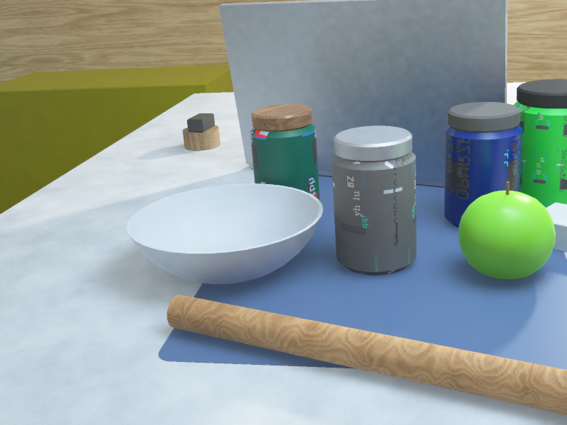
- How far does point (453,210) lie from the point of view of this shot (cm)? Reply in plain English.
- Roughly 67.0 cm from the viewpoint.
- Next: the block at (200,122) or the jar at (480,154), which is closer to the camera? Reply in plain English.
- The jar.
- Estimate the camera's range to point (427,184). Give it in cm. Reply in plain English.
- About 79.8 cm.
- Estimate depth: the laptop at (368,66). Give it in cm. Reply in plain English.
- I'd say 76.7 cm.
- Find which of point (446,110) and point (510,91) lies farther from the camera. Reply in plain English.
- Point (510,91) is further.
